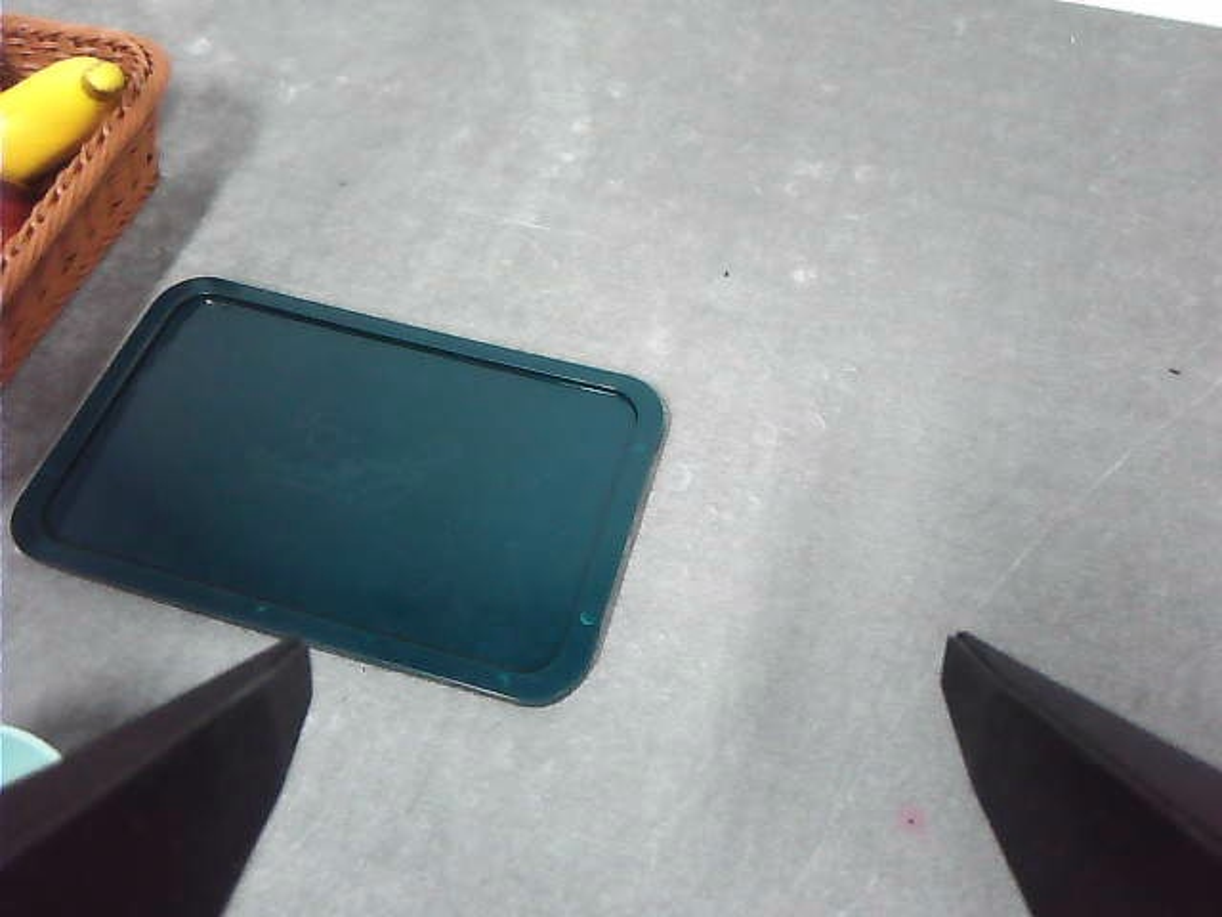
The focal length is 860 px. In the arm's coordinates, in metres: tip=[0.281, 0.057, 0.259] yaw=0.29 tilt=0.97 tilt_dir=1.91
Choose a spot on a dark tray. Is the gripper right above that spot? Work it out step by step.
Dark tray: pixel (384, 491)
Going straight down, the gripper lands at: (663, 894)
Error right in the picture ≈ -0.124 m
Error up in the picture ≈ 0.162 m
Picture right, in the arm's axes = (cos(yaw), sin(yaw)) = (cos(0.29), sin(0.29)) = (0.958, 0.286)
Picture up, in the arm's axes = (-sin(yaw), cos(yaw)) = (-0.286, 0.958)
Move = error right × picture right + error up × picture up = -0.124 × (0.958, 0.286) + 0.162 × (-0.286, 0.958) = (-0.165, 0.120) m
Target = tip + move = (0.281, 0.057) + (-0.165, 0.120) = (0.116, 0.177) m
Distance to move = √((-0.165)² + 0.120²) = 0.204 m
Lined up (within 0.02 m)? 0.204 ≥ 0.02, so no
